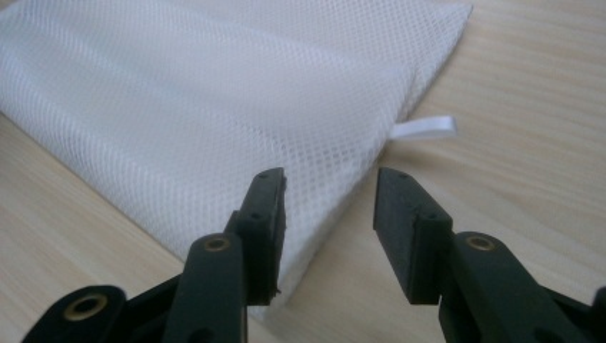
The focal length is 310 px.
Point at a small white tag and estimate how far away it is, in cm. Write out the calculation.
Pixel: (432, 127)
Edges: (391, 131), (455, 125)
Span in the image = √((455 - 391)² + (131 - 125)²) = 64 px
Real span ≈ 3.1 cm
Depth = focal length · real span / span in the image = 310 · 3.1 / 64 = 15.0 cm
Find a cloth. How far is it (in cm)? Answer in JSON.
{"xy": [179, 95], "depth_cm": 20.8}
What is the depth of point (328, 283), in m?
0.151
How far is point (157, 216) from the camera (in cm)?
17.2
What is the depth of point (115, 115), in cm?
20.9
